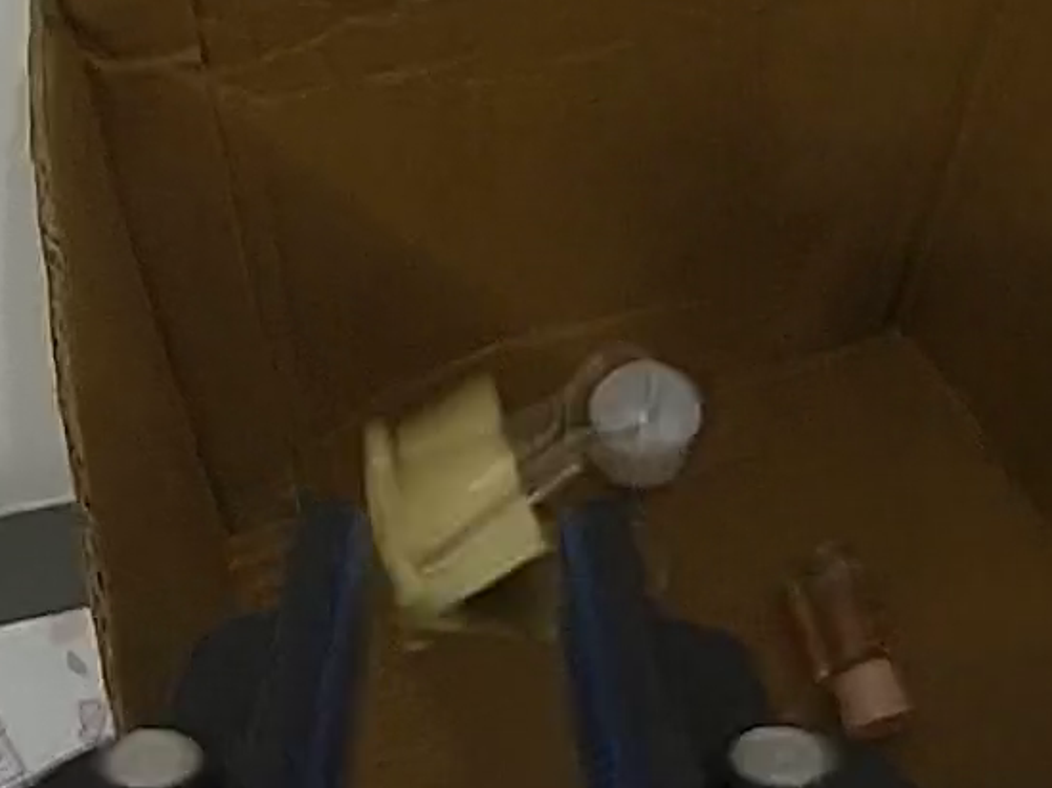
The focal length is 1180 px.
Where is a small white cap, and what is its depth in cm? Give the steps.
Location: (641, 419)
Opposite edges: (643, 360), (643, 486)
Size in the image = 486 - 360 = 126 px
Real size ≈ 4.1 cm
Distance = focal length * real size / size in the image = 1180 * 4.1 / 126 = 38.4 cm
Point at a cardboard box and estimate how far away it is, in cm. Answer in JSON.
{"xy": [949, 152], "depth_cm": 37.1}
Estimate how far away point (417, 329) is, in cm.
34.8
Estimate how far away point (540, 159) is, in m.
0.317
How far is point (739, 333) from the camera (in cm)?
40.3
